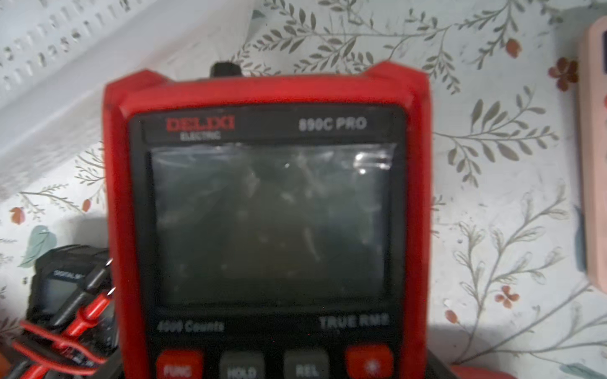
Query: Depth of the spot at pixel (237,325) from the viewer, in cm? Number only.
Result: 6.2
Query: Depth of the spot at pixel (579,27) from the viewer, in cm? Number only.
Result: 18.1
Query: Depth of the spot at pixel (181,341) from the viewer, in cm? Number only.
Result: 6.2
Query: Depth of the spot at pixel (145,323) from the viewer, in cm? Number only.
Result: 6.1
Query: Depth of the spot at pixel (139,144) from the viewer, in cm? Number only.
Result: 5.7
